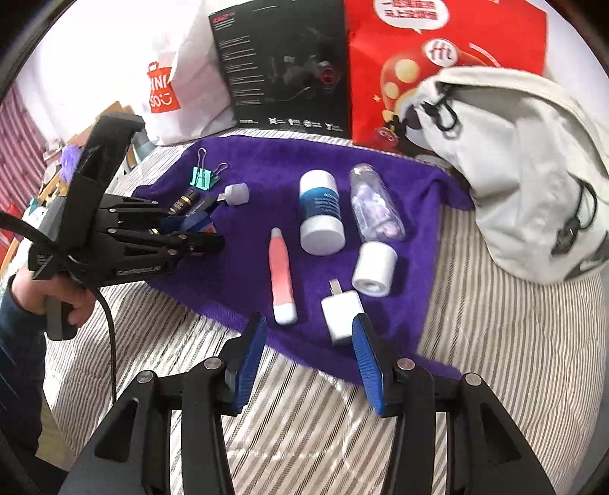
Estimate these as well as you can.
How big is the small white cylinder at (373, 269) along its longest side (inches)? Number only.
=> 1.6
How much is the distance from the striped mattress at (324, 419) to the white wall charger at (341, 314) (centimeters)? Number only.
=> 7.8
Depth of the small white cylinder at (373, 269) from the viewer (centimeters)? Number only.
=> 16.1
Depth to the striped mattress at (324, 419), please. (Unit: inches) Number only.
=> 5.4
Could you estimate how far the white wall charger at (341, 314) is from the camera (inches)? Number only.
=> 5.8
